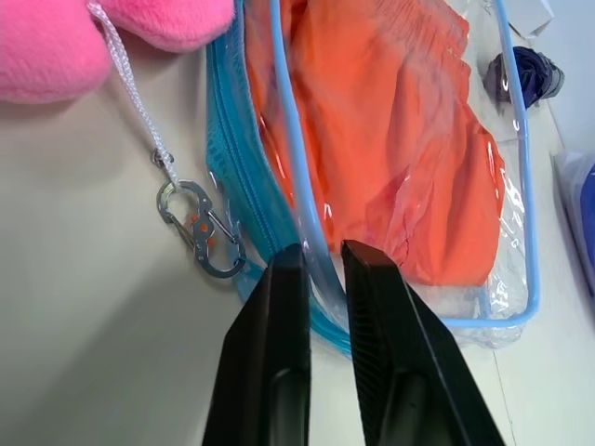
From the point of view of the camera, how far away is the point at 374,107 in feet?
0.51

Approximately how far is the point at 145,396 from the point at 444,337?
0.07m

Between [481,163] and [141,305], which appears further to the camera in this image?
[481,163]

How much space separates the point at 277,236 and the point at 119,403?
0.06 meters

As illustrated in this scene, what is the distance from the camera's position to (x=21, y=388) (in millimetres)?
77

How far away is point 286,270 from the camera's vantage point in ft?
0.25

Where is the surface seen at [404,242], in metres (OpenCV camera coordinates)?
(0.045, 0.008, 0.147)

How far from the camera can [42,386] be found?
79 millimetres

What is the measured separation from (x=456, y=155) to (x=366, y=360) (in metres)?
0.15

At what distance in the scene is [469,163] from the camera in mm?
191

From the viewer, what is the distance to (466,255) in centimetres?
16.9

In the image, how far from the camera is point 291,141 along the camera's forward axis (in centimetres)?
10.7

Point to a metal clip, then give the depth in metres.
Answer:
(203,236), 0.115 metres

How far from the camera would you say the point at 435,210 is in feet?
0.54

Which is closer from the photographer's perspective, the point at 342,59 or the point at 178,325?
the point at 178,325

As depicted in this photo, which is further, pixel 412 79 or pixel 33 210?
pixel 412 79

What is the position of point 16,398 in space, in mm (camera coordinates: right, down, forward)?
(-58, 36, 76)

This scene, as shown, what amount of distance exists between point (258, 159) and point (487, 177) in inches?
5.53
